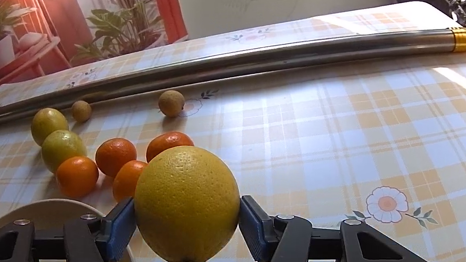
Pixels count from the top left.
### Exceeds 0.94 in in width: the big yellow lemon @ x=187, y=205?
Yes.

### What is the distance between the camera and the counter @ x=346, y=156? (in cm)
About 21.5 cm from the camera.

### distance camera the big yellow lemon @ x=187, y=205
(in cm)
I'd estimate 11.6 cm.

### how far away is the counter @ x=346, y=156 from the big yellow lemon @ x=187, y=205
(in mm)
About 158 mm apart.

